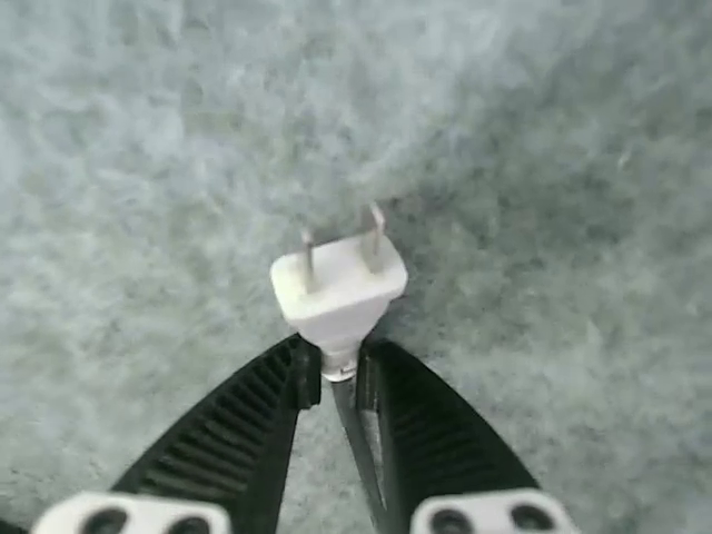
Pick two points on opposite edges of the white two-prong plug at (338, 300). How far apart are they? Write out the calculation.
Actual size ~ 2.4 cm
Edge pixels: (289, 322), (406, 270)
Apparent size = sqrt((406 - 289)**2 + (322 - 270)**2) = 128 px
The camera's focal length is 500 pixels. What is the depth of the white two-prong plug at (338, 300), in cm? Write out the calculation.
Depth = focal length * actual size / apparent size = 500 * 2.4 / 128 = 9.4 cm
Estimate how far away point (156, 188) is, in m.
0.096
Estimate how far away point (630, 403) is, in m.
0.121
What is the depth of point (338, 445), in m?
0.143
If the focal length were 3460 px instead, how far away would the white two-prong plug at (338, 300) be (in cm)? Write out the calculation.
Depth = focal length * actual size / apparent size = 3460 * 2.4 / 128 = 64.9 cm
